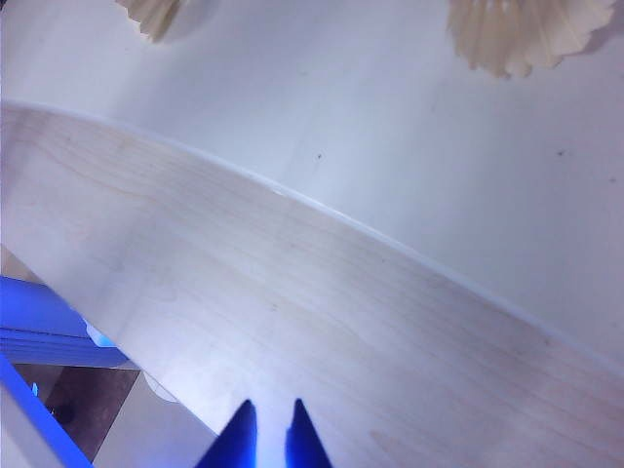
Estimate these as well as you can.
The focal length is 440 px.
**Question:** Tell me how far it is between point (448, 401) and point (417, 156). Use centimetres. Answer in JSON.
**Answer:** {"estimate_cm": 12.4}

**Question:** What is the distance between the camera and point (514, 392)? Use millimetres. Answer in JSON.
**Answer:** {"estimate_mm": 212}

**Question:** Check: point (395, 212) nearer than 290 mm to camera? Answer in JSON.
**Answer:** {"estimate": true}

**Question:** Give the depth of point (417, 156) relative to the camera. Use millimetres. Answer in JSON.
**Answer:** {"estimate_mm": 205}

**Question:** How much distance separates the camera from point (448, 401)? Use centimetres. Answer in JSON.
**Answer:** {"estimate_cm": 22.5}

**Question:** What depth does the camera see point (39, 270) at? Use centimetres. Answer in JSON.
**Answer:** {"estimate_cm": 41.6}

